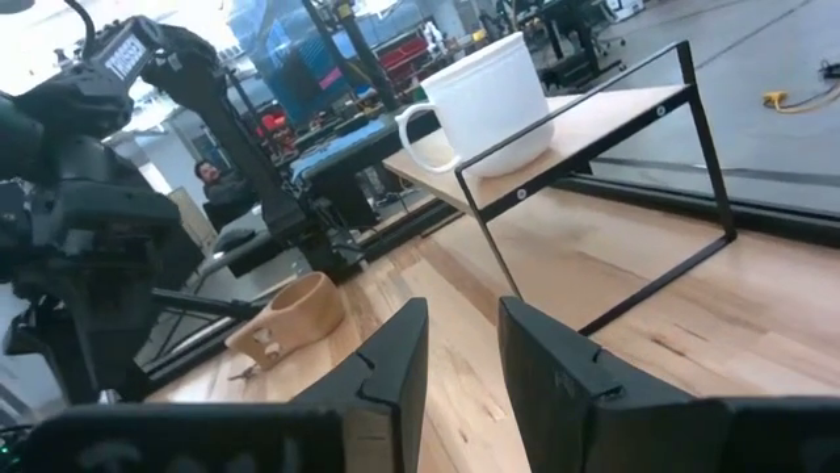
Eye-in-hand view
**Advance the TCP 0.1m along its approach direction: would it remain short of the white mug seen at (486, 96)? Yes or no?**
yes

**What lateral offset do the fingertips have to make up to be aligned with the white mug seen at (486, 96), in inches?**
I'd say 1.4in right.

